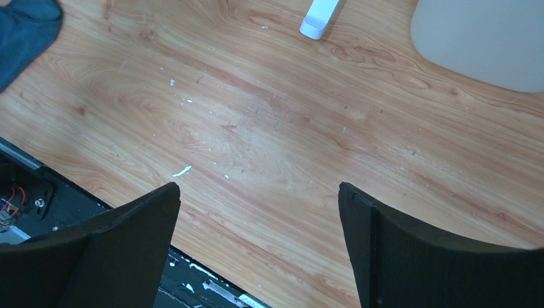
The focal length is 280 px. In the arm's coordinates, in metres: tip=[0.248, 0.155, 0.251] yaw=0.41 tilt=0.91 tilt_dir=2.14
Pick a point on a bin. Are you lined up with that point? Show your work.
Bin: pixel (481, 38)
Spot straight below the gripper: (301, 171)
Error right in the picture ≈ 0.212 m
Error up in the picture ≈ 0.156 m
Picture right, in the arm's axes = (cos(yaw), sin(yaw)) = (cos(0.41), sin(0.41)) = (0.917, 0.399)
Picture up, in the arm's axes = (-sin(yaw), cos(yaw)) = (-0.399, 0.917)
Move = error right × picture right + error up × picture up = 0.212 × (0.917, 0.399) + 0.156 × (-0.399, 0.917) = (0.132, 0.228) m
New position = tip + move = (0.248, 0.155) + (0.132, 0.228) = (0.380, 0.383) m
Distance to move = √(0.132² + 0.228²) = 0.263 m
Lined up (within 0.02 m)? 0.263 ≥ 0.02, so no
